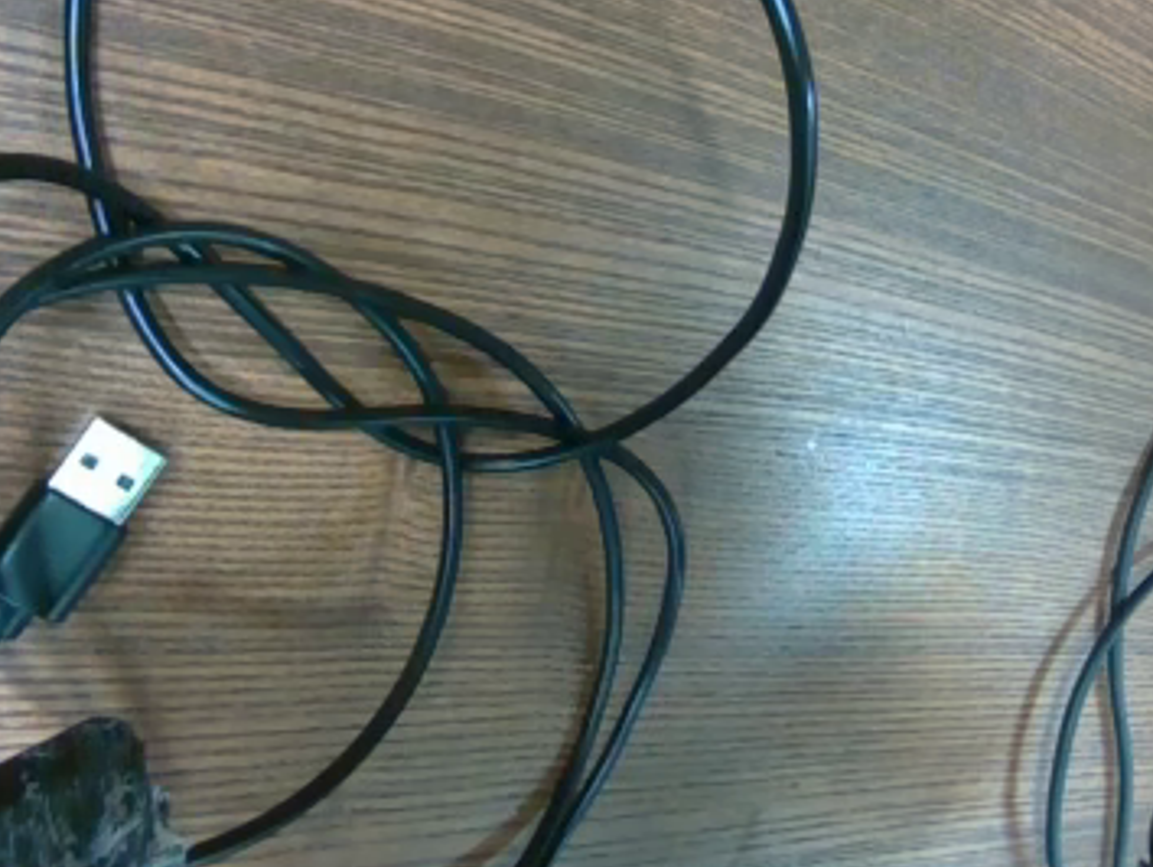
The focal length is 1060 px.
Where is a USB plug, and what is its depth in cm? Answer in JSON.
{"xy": [53, 549], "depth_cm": 15.6}
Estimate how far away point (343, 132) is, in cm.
17.5
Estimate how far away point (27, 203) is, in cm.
15.3
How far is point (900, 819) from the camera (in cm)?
28.2
